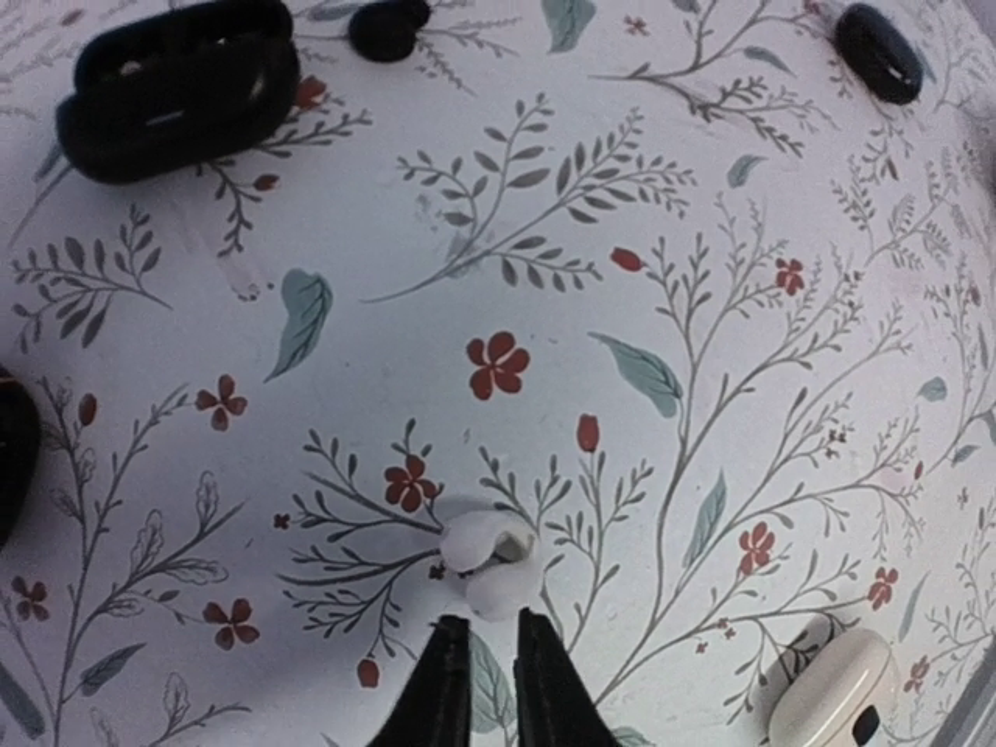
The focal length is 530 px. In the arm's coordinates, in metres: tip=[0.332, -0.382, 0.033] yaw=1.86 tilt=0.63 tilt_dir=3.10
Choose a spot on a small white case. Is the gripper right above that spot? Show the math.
Small white case: at (838, 704)
Going straight down, the gripper lands at: (472, 600)
Error right in the picture ~ 0.109 m
Error up in the picture ~ -0.049 m
Picture right, in the arm's axes = (cos(yaw), sin(yaw)) = (cos(1.86), sin(1.86)) = (-0.285, 0.958)
Picture up, in the arm's axes = (-sin(yaw), cos(yaw)) = (-0.958, -0.285)
Move = error right * picture right + error up * picture up = 0.109 * (-0.285, 0.958) + (-0.049) * (-0.958, -0.285) = (0.016, 0.118) m
Goal = tip + move = (0.332, -0.382) + (0.016, 0.118) = (0.348, -0.264) m
Length of the move = sqrt(0.016**2 + 0.118**2) = 0.119 m
Lined up (within 0.02 m)? 0.119 >= 0.02, so no
